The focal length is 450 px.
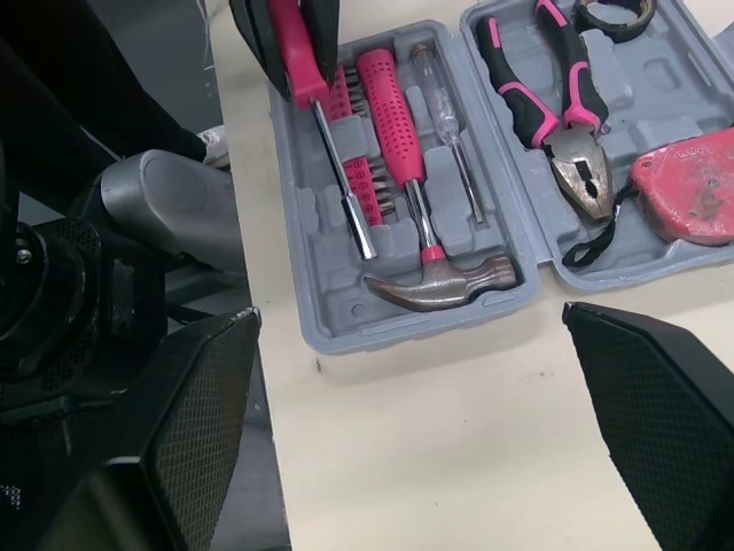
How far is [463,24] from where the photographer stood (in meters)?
0.28

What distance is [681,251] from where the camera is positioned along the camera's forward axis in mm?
209

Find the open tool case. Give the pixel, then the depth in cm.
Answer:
(333, 292), 24.2 cm

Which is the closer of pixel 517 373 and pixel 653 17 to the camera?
pixel 517 373

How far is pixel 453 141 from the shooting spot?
0.26m

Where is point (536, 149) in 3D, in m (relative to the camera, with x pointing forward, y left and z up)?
(0.243, -0.090, 0.068)

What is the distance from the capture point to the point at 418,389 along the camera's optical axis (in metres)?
0.22

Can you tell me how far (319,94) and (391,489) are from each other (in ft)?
0.66

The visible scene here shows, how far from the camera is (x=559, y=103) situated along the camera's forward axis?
10.22 inches

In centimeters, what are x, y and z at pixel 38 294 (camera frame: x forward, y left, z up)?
(24.5, 18.2, -1.0)

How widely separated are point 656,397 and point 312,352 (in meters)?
0.19

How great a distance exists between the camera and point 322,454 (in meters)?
0.22

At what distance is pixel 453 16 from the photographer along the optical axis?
1.024 feet

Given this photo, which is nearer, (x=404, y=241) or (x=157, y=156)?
(x=404, y=241)

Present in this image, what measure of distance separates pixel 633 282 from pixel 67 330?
305 millimetres

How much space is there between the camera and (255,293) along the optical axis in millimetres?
259

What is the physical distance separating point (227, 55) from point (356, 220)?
0.20m
